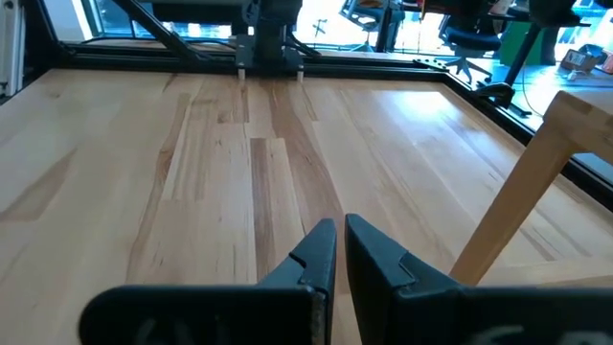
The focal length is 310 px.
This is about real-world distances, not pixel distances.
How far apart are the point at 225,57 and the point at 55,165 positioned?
1.143ft

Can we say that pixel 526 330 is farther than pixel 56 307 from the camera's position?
No

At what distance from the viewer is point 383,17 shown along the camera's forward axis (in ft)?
8.254

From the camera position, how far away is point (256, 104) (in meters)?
0.479

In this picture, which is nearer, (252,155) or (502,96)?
(252,155)

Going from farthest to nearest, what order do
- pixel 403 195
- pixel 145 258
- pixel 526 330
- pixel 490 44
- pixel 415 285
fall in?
pixel 490 44 > pixel 403 195 > pixel 145 258 > pixel 415 285 > pixel 526 330

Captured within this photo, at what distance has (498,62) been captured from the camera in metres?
3.594

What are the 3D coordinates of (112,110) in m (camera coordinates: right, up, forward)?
(-0.272, 0.085, 0.419)

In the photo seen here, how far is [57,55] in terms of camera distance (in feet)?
1.638

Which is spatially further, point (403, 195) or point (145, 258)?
point (403, 195)

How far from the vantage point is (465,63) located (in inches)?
136.57

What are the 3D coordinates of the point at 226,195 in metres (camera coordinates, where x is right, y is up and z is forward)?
(-0.087, -0.022, 0.313)

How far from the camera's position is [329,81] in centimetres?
59.0

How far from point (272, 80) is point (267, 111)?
0.403 feet

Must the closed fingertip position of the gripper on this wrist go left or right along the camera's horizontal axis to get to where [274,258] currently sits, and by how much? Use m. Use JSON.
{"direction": "left", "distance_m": 0.042}

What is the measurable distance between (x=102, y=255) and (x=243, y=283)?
0.114m

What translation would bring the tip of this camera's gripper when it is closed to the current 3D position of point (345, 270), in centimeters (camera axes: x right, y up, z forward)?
(1.6, -6.2, 14.7)

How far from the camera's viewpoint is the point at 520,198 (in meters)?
0.185

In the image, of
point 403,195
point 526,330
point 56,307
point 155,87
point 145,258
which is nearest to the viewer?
point 526,330

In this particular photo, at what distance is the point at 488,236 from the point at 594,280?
0.151 metres

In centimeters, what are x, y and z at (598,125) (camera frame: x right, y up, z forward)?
(13.0, 2.2, 14.0)

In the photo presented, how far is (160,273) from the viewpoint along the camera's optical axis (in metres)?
0.235

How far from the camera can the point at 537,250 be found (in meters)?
0.297

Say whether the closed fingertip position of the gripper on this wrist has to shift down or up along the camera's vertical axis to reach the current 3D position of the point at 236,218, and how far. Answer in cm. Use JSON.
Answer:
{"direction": "down", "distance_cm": 2.4}

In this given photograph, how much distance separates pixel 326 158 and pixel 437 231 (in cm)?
15.2

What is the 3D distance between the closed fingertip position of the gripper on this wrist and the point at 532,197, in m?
0.137

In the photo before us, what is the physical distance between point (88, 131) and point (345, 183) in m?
0.316
